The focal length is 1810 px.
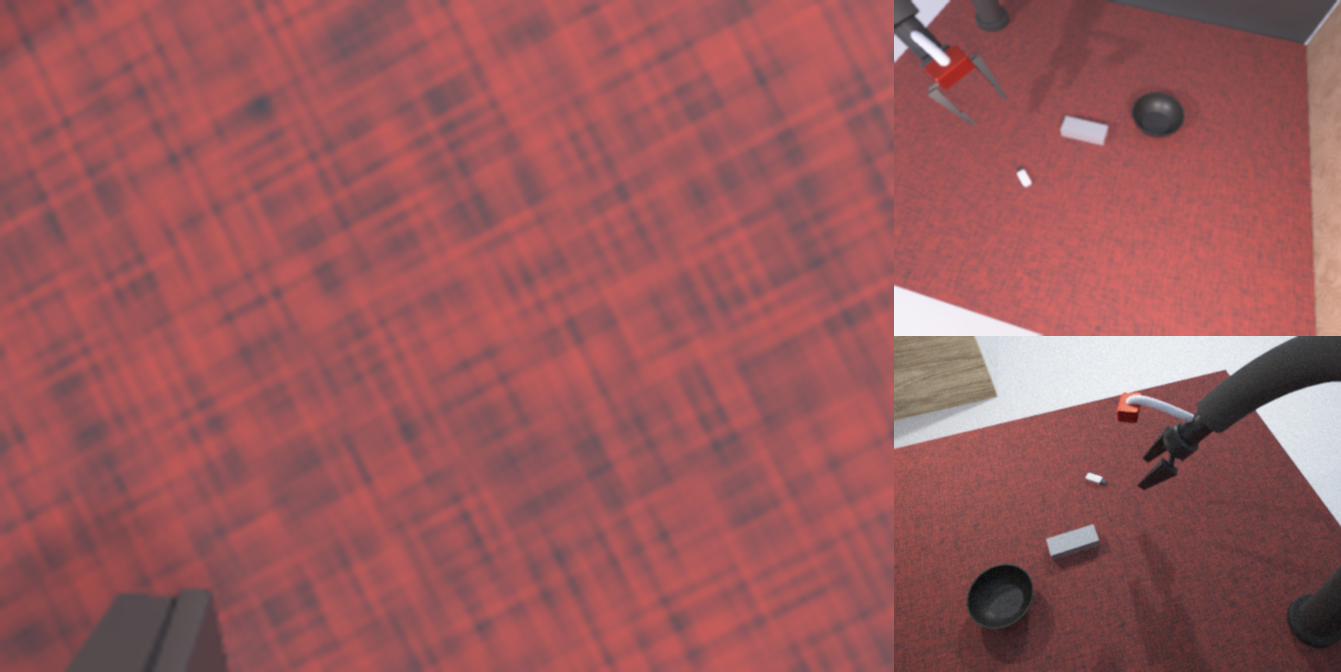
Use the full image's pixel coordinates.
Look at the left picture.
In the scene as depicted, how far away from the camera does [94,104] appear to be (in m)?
0.249

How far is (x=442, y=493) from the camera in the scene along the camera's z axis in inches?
9.31

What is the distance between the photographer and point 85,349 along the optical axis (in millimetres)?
250

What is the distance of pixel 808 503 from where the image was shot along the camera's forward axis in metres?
0.222

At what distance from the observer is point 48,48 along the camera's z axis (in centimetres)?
25.0

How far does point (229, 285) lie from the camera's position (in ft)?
0.801

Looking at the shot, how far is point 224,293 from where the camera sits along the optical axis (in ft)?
0.802
